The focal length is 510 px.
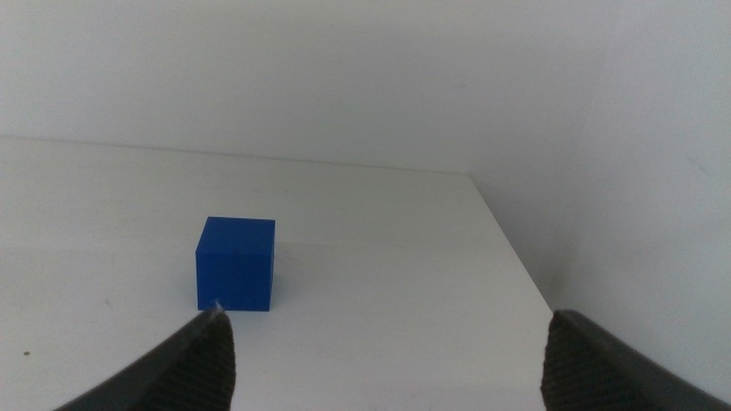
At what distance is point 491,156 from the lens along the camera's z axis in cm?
65.9

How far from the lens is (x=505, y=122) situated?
0.639m

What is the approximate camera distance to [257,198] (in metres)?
0.553

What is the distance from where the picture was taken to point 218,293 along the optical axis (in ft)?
1.227

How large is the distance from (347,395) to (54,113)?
1.698 feet

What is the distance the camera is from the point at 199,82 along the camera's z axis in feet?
1.984

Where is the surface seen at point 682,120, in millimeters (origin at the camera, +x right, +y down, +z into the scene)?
(301, -81, 480)

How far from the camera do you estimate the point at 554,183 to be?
2.220 feet

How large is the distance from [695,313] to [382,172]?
1.187ft

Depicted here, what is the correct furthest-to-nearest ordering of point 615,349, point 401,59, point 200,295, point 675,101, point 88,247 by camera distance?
1. point 401,59
2. point 675,101
3. point 88,247
4. point 200,295
5. point 615,349

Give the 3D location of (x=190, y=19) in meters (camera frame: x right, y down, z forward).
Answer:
(-0.186, -0.208, 0.574)

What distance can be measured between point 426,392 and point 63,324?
9.61 inches

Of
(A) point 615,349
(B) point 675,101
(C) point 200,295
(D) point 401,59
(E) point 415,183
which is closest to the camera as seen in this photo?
(A) point 615,349

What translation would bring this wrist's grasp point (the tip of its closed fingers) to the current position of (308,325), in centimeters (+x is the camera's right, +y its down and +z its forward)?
(-4.3, 5.4, 25.7)

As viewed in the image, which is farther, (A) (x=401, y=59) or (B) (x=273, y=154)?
(B) (x=273, y=154)

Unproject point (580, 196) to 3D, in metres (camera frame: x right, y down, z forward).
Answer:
(0.276, -0.014, 0.642)

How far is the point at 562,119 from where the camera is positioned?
63.9cm

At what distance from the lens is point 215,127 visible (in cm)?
63.0

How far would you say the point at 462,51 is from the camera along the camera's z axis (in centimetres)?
60.0

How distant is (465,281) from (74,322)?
0.304 m

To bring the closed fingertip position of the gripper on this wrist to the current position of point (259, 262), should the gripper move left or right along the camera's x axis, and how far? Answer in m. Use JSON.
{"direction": "left", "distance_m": 0.077}

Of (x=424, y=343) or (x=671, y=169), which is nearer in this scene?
(x=424, y=343)

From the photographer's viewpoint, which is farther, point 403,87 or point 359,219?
point 403,87

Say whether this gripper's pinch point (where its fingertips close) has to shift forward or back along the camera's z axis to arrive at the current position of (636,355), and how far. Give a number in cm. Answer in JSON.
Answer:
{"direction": "back", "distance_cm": 2.6}

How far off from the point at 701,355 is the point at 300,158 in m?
0.461

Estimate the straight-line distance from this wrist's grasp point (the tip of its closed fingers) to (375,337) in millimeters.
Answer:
261

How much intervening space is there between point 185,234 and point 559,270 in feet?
1.578
